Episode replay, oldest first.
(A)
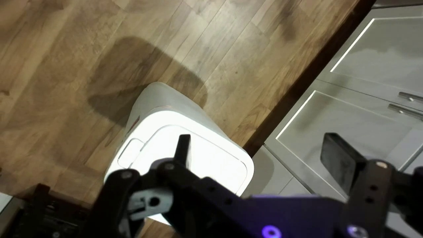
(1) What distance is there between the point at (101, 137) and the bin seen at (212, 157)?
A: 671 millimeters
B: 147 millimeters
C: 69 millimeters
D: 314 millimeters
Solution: A
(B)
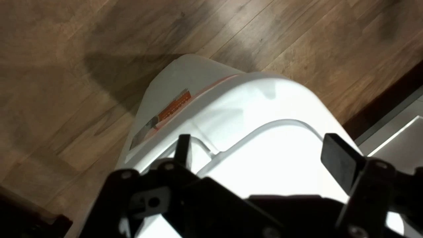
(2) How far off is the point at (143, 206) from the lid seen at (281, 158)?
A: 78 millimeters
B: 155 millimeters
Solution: B
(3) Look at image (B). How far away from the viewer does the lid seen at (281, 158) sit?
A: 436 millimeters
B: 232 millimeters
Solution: B
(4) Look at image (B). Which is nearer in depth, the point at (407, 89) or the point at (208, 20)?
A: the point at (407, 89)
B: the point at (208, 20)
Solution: B
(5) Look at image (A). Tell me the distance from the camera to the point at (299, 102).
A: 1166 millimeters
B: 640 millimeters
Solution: A
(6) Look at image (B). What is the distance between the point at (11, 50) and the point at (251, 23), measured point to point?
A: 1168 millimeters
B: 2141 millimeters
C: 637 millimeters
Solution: C
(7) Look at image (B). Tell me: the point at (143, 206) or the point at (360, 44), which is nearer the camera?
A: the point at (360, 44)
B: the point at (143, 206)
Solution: B
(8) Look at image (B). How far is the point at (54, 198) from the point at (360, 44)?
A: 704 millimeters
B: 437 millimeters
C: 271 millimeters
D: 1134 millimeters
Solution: D
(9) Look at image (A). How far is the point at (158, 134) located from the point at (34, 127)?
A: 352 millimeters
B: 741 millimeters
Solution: B
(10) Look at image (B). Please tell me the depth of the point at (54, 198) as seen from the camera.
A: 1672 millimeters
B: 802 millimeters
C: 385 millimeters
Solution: B
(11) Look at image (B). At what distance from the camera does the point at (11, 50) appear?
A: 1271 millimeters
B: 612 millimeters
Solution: B
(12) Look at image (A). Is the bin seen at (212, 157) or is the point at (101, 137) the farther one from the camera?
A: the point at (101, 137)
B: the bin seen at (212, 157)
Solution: A
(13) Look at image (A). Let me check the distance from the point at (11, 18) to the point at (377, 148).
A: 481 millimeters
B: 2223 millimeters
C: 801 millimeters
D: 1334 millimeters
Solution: D
